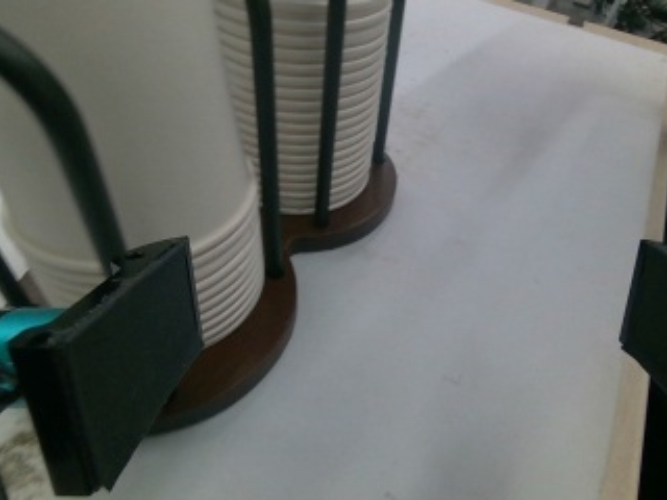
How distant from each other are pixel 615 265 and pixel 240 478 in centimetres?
20.7

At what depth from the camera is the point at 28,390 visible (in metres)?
0.060

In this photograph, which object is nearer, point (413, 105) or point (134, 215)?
point (134, 215)

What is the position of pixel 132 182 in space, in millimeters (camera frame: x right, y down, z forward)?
(-50, -17, 117)

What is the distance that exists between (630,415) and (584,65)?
1.244ft

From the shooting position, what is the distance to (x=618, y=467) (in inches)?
6.04

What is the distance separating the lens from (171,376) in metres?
0.085

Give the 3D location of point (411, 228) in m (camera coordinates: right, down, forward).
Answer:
(0.042, -0.012, 0.237)

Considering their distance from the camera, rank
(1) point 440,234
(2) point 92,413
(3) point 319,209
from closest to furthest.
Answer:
1. (2) point 92,413
2. (3) point 319,209
3. (1) point 440,234

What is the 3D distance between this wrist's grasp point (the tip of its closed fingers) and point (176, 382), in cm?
5.7

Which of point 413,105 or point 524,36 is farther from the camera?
point 524,36

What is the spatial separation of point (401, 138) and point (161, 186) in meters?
0.209

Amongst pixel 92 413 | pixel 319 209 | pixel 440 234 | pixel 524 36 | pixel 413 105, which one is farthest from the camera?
pixel 524 36

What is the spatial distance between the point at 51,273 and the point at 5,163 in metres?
0.034

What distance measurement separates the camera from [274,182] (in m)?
0.161

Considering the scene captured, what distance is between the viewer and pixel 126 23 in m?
0.097

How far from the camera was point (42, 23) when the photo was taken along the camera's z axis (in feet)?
0.296

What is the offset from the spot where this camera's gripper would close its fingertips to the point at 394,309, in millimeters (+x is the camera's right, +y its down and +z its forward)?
(9, 19, 86)

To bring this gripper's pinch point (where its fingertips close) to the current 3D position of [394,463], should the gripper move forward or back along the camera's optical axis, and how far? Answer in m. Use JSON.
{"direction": "forward", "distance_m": 0.039}

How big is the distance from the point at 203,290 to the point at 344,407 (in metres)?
0.066

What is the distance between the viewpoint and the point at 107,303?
68 mm

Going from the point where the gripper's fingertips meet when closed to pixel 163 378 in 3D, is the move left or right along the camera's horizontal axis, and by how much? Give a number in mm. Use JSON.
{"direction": "left", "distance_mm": 48}

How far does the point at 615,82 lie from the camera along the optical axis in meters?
0.401

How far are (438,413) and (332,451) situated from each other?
4.2 cm

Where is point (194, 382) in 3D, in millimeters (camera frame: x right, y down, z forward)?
(-46, 45, 157)

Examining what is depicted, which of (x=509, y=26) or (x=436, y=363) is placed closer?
(x=436, y=363)

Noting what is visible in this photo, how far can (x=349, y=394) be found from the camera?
169 mm
